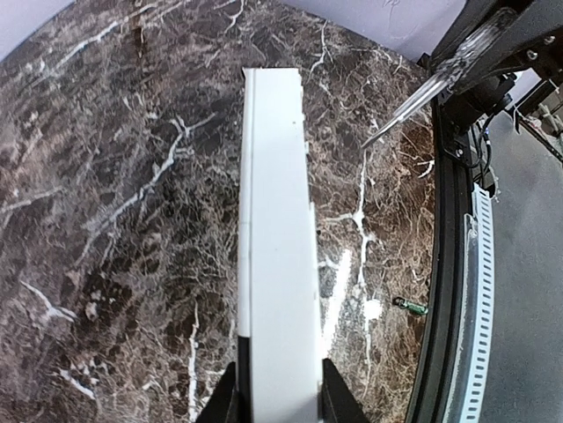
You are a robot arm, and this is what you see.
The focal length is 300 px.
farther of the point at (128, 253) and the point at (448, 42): the point at (128, 253)
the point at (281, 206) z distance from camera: 91 millimeters
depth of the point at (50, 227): 243 millimeters
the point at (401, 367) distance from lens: 272 millimeters
